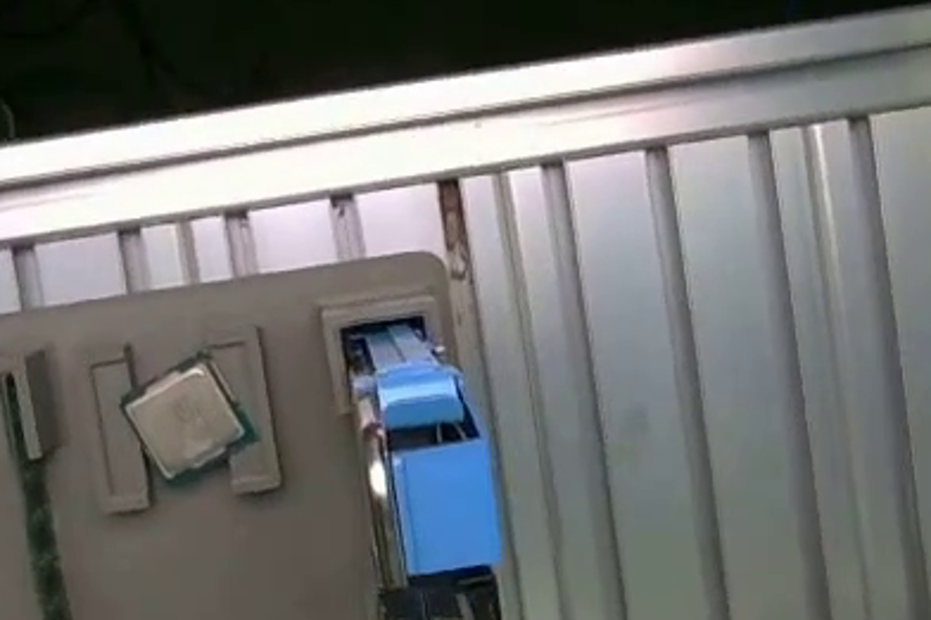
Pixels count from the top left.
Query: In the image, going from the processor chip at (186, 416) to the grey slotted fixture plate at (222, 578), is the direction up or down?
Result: down
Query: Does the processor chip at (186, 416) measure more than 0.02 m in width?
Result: yes
